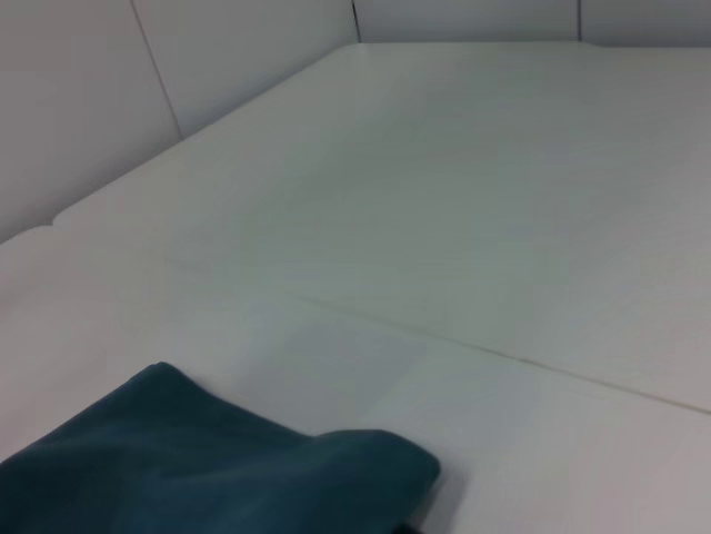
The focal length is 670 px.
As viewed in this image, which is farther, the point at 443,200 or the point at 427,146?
the point at 427,146

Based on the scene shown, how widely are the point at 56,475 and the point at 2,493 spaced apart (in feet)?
0.102

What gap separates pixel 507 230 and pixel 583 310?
0.394 feet

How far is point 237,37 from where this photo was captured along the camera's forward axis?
0.939m

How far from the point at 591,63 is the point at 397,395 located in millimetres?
574

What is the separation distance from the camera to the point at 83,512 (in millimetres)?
382

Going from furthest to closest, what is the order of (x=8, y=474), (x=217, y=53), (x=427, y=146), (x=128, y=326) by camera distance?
(x=217, y=53), (x=427, y=146), (x=128, y=326), (x=8, y=474)

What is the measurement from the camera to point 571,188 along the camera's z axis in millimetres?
583

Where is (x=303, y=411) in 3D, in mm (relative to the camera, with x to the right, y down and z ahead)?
(-37, 88, 421)

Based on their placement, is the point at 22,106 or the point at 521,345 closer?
the point at 521,345

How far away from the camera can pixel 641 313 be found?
1.421 ft

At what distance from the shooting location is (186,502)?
14.61 inches

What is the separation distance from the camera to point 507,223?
557mm

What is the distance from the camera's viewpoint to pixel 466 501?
342 millimetres

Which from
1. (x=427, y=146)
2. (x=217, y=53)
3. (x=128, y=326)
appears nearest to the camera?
(x=128, y=326)

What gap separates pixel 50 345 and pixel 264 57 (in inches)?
23.11

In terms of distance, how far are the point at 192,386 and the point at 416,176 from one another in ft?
1.042

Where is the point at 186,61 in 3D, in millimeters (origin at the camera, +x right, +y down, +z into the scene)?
(-231, -272, 887)

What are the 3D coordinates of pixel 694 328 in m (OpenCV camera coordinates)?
(0.201, 0.036, 0.412)

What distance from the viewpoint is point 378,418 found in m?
0.402

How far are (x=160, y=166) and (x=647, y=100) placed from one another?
555mm

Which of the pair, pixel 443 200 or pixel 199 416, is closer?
pixel 199 416

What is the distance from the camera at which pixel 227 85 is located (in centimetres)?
94.4
